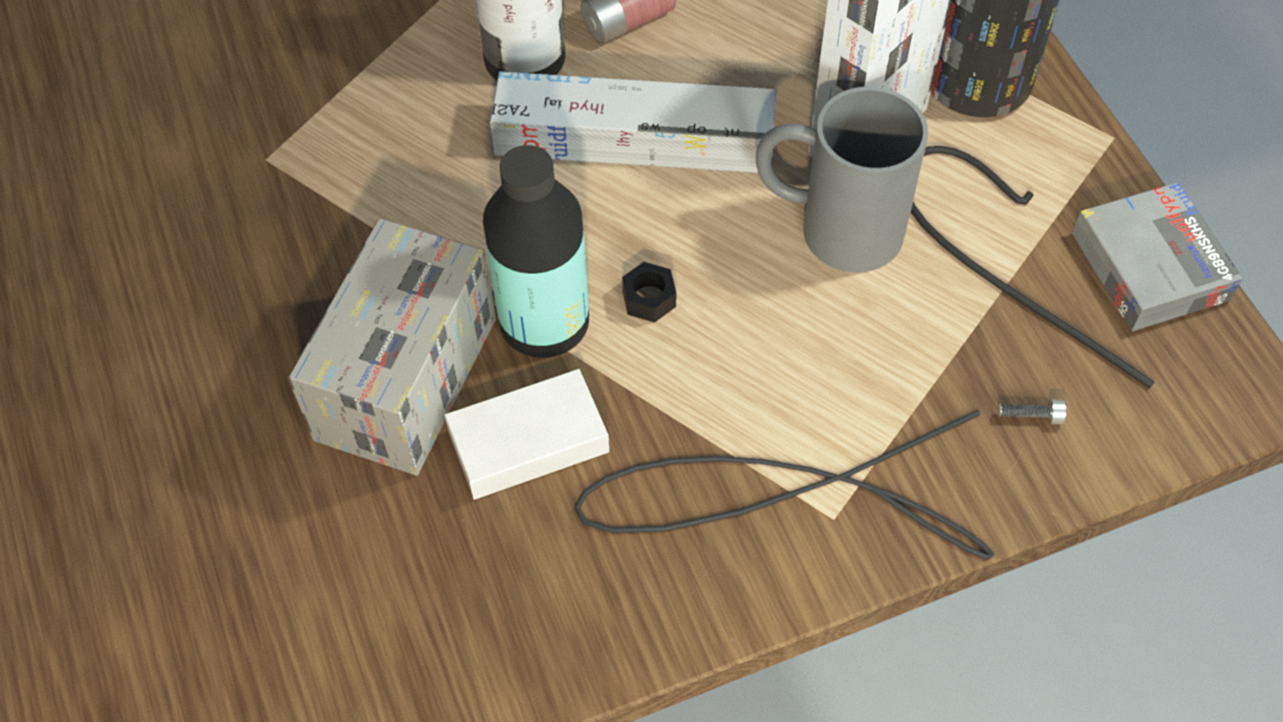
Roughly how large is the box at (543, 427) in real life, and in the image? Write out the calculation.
True span ≈ 8.7 cm
Endpoints: (458, 457), (596, 409)
Span in pixels = sqrt((596 - 458)^2 + (457 - 409)^2) = 146 px
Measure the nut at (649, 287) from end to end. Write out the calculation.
True span ≈ 3.8 cm
Endpoints: (649, 263), (649, 321)
Span in pixels = 321 - 263 = 58 px
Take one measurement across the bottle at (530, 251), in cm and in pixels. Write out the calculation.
True span ≈ 5.5 cm
Endpoints: (489, 255), (583, 246)
Span in pixels = sqrt((583 - 489)^2 + (255 - 246)^2) = 94 px
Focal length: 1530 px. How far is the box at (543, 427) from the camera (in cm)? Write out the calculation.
Distance from the camera = focal length * true span / span in pixels = 1530 * 8.7 / 146 = 91.2 cm
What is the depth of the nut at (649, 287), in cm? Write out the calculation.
Distance from the camera = focal length * true span / span in pixels = 1530 * 3.8 / 58 = 100.2 cm
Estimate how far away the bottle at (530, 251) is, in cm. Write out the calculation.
Distance from the camera = focal length * true span / span in pixels = 1530 * 5.5 / 94 = 89.5 cm
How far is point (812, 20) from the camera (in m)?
1.11
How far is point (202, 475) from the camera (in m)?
0.92
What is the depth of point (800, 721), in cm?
174.7
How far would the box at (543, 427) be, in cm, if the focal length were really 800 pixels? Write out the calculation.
Distance from the camera = focal length * true span / span in pixels = 800 * 8.7 / 146 = 47.7 cm
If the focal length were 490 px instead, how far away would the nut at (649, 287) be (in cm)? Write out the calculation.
Distance from the camera = focal length * true span / span in pixels = 490 * 3.8 / 58 = 32.1 cm
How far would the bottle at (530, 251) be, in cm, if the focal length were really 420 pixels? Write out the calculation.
Distance from the camera = focal length * true span / span in pixels = 420 * 5.5 / 94 = 24.6 cm
